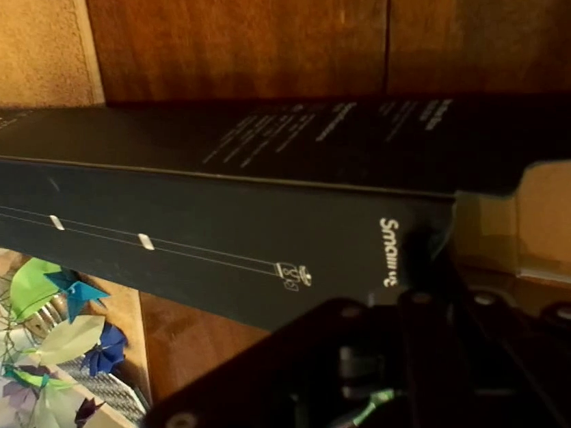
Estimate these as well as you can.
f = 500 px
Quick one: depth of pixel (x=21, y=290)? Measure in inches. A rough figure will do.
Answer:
21 in
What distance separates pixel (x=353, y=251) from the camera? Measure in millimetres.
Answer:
162 mm
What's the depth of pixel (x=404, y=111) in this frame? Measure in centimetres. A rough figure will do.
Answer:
19 cm
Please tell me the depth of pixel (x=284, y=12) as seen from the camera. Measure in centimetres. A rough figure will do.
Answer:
22 cm
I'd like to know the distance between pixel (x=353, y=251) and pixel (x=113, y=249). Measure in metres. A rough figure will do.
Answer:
0.15 m
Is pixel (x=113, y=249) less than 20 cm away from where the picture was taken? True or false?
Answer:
False
